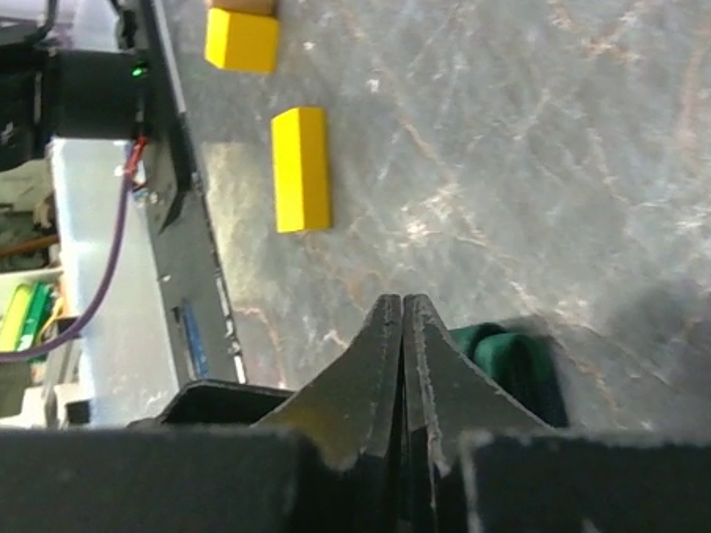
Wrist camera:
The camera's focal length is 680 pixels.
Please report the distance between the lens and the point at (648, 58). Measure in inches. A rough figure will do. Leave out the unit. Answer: 6
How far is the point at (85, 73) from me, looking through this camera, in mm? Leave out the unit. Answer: 454
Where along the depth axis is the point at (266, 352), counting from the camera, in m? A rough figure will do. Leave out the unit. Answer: 0.35
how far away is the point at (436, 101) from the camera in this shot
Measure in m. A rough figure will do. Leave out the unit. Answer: 0.21
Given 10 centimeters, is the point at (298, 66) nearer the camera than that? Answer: Nope
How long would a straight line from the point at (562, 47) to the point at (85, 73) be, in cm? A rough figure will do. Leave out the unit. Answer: 38
